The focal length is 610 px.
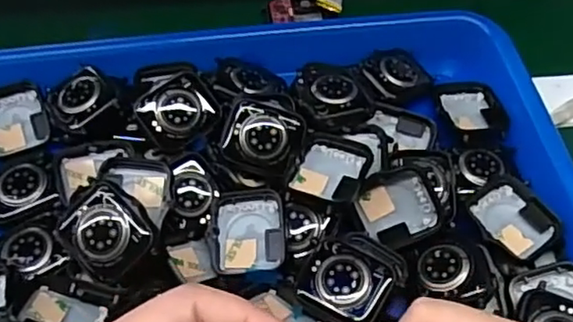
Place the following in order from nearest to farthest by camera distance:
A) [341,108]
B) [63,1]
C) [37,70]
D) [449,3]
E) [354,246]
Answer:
[354,246]
[341,108]
[37,70]
[63,1]
[449,3]

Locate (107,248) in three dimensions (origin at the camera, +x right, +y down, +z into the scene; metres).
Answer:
(-0.079, 0.039, 0.271)

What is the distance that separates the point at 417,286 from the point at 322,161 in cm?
7.8

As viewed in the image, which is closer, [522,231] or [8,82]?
[522,231]

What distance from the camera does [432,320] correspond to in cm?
21.9

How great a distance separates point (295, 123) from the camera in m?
0.317

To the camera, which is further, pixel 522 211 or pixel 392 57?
pixel 392 57

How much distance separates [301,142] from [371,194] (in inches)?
1.77

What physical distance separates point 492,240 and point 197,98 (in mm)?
167

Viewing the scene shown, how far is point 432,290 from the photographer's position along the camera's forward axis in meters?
0.280

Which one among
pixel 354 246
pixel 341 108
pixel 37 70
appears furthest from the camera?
pixel 37 70

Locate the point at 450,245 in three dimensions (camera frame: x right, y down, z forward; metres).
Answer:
(0.078, 0.040, 0.294)

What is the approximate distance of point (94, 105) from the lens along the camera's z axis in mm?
326

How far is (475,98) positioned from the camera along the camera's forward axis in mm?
366

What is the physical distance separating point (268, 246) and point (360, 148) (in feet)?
0.223

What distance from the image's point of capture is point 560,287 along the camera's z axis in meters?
0.285

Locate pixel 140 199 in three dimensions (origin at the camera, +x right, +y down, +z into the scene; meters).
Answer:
(-0.069, 0.018, 0.291)

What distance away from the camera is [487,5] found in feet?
7.191

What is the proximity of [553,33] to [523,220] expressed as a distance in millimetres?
1847

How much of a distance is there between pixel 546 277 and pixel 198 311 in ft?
0.566

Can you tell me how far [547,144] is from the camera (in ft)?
1.070

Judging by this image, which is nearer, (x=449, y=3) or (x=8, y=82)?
(x=8, y=82)

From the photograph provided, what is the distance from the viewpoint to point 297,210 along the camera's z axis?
30.3cm
